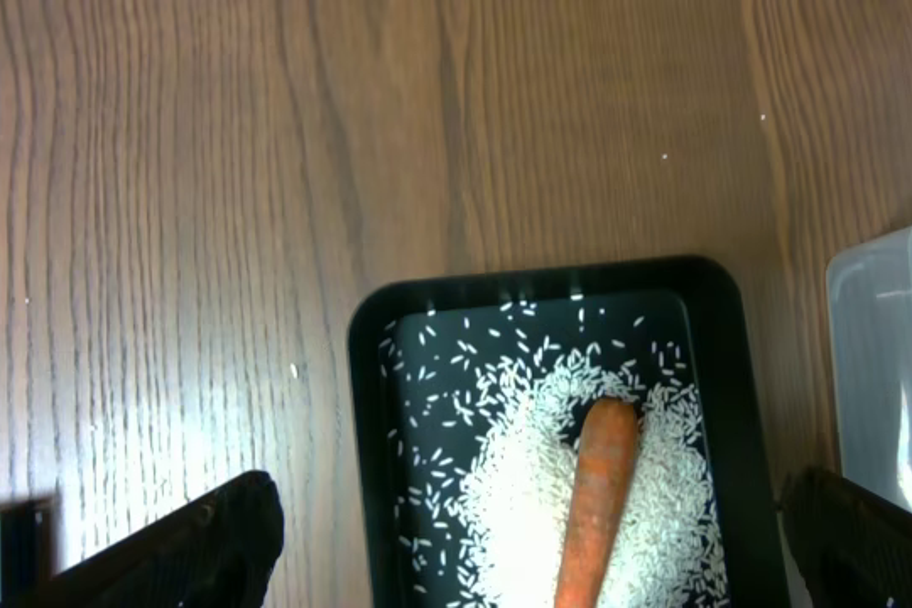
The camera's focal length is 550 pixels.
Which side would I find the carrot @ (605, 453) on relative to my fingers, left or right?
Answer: Right
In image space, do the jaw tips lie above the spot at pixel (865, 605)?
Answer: Yes
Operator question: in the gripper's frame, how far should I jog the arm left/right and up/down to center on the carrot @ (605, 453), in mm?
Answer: Right 37 mm, down 105 mm
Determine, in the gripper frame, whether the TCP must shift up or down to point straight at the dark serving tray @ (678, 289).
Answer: Down
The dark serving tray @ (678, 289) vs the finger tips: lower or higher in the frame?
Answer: Higher
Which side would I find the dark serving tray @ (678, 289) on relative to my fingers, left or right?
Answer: Right
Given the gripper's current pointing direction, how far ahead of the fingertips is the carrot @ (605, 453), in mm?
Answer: 132 mm
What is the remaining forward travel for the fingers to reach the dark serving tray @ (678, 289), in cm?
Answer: 20.2 cm
